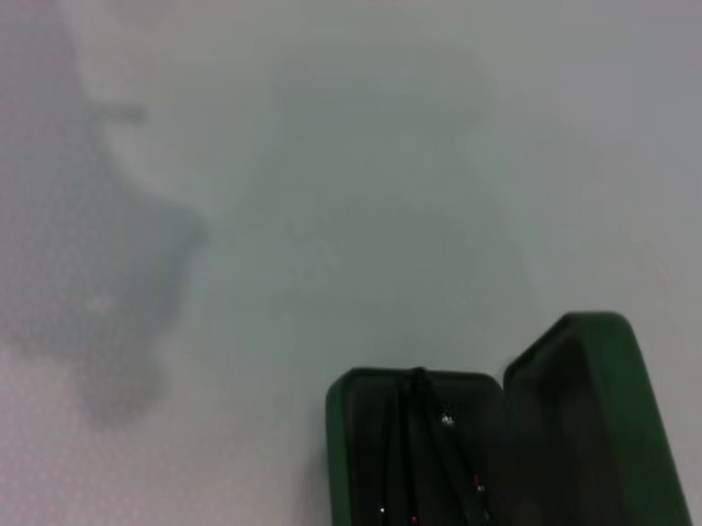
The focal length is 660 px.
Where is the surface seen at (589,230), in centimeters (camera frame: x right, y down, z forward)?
(11.5, -1.7, 33.2)

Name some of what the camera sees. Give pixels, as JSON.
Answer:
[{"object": "black glasses", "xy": [453, 446]}]

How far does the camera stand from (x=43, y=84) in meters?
0.257

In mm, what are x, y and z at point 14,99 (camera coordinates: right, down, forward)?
(-129, -62, 251)

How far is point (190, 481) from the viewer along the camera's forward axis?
0.708 ft

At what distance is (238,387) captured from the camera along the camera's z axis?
234 millimetres

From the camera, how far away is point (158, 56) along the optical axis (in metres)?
0.282

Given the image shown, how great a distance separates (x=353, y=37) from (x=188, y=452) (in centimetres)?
21.5

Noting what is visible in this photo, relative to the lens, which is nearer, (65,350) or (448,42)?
(65,350)

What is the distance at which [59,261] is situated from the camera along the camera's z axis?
0.757 feet

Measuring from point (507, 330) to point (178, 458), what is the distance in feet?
0.475

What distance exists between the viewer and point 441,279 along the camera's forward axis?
286 mm

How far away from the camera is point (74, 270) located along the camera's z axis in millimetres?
231

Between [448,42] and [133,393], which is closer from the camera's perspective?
[133,393]

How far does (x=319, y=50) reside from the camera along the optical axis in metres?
0.319

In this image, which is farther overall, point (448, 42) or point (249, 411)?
point (448, 42)

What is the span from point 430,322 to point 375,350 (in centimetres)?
2.9

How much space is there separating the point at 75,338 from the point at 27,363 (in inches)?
0.62
